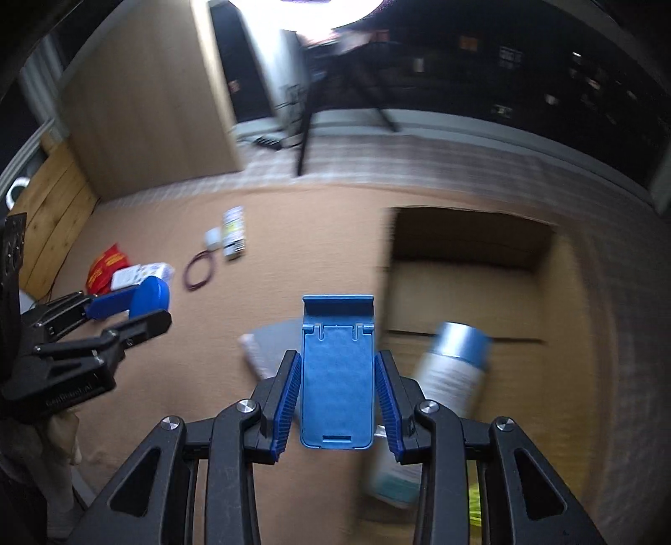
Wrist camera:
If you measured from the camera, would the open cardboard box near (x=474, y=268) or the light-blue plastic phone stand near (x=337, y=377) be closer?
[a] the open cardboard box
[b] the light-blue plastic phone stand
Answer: [b] the light-blue plastic phone stand
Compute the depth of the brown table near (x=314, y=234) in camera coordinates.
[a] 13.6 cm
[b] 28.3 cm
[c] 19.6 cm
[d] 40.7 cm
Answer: [b] 28.3 cm
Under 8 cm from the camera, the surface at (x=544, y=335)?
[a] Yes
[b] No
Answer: [b] No
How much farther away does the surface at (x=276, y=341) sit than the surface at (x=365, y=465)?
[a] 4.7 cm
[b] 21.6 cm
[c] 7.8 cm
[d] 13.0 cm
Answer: [a] 4.7 cm
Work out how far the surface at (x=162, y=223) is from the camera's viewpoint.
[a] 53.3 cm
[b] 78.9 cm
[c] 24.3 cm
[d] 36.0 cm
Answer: [d] 36.0 cm
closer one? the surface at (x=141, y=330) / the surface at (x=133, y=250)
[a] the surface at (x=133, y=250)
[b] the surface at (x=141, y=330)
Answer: [b] the surface at (x=141, y=330)
